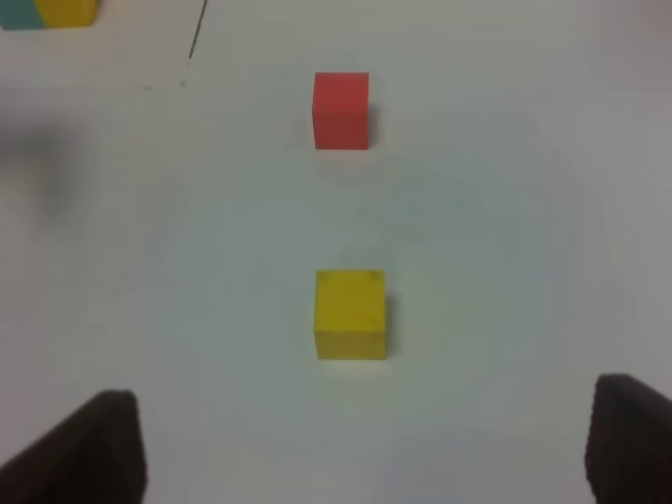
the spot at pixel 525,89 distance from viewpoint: 515 mm
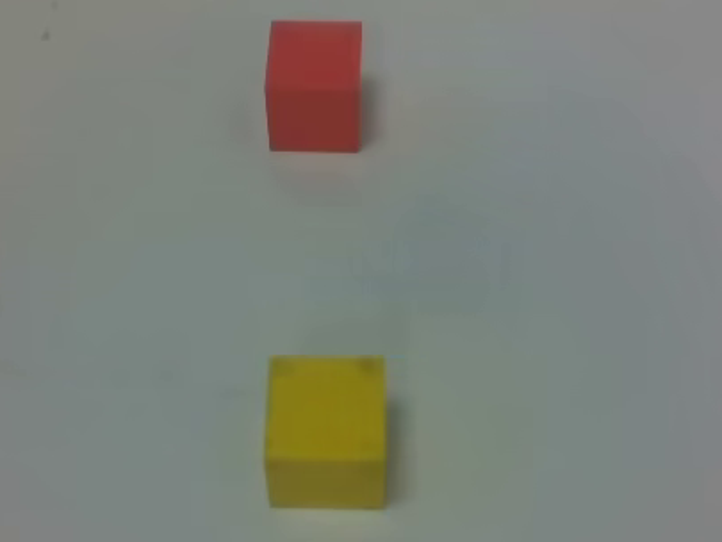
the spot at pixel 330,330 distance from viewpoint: 423 mm
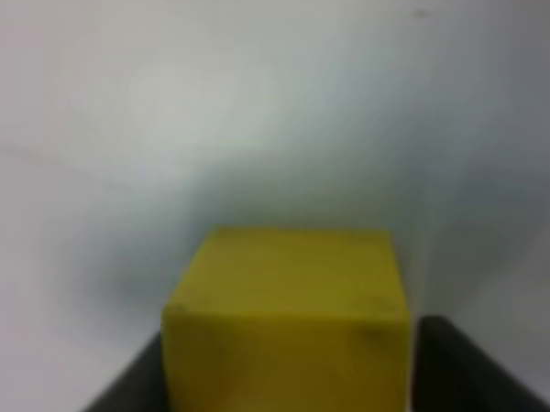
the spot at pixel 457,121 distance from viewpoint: 111 mm
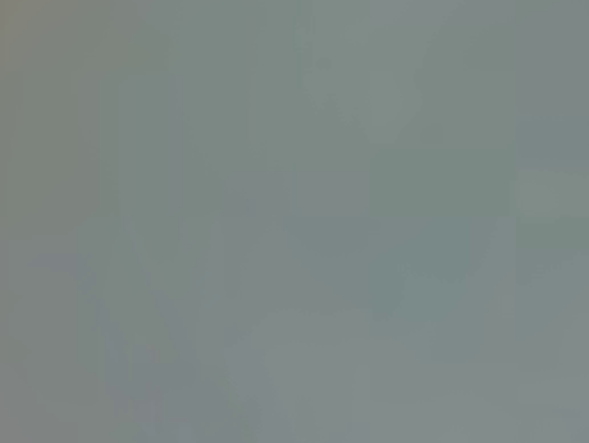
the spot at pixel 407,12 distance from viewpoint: 458 mm
